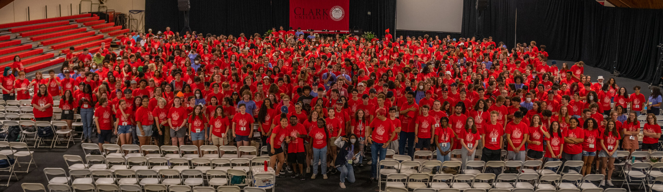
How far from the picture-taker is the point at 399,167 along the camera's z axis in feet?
26.6

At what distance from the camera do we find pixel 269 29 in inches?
1118

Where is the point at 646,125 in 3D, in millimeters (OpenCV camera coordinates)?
(6365, 591, 9555)

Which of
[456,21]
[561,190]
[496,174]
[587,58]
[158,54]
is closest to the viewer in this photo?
[561,190]

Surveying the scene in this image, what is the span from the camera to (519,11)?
2566cm

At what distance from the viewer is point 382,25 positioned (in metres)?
29.3

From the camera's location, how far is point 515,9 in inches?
1012

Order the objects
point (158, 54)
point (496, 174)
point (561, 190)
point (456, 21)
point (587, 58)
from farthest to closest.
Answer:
point (456, 21) → point (587, 58) → point (158, 54) → point (496, 174) → point (561, 190)

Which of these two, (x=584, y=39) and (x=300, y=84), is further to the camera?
(x=584, y=39)

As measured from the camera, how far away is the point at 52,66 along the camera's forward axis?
19719 millimetres

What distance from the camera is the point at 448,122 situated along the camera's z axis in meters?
8.95

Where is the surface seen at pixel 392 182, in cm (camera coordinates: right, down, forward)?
(101, 142, 782)

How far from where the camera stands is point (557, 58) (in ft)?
81.2

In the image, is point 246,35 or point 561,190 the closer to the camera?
point 561,190

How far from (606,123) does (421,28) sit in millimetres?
19620

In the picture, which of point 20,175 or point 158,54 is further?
point 158,54

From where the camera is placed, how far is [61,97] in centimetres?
1195

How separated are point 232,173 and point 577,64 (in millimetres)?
11161

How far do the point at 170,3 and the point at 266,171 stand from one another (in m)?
22.8

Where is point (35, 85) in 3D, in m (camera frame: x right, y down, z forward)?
(-7.52, -0.26, 12.05)

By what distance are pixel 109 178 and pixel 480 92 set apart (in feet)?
23.8

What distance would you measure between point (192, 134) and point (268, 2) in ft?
68.9

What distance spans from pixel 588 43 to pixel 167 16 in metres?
22.9
